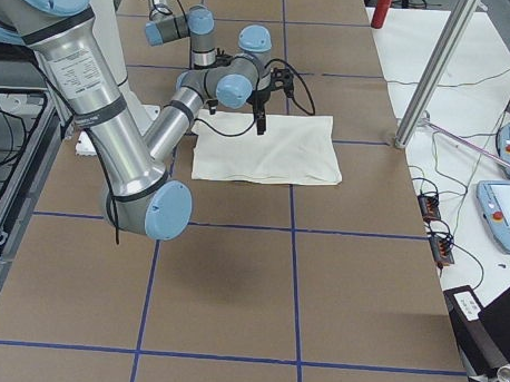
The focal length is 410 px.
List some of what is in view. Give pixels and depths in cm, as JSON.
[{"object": "white hook reacher stick", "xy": [427, 119], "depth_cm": 165.8}, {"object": "aluminium frame post", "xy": [447, 51], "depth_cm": 113.4}]
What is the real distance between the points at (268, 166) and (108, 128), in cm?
76.7
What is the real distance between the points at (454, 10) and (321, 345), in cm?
93.4
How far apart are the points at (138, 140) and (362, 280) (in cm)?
73.9
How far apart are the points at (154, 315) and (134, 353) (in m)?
0.108
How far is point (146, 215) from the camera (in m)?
0.768
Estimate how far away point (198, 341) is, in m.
1.033
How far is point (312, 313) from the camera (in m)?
1.082
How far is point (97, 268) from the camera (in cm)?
115.3
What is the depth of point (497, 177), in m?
1.487
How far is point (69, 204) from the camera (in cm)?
128.7
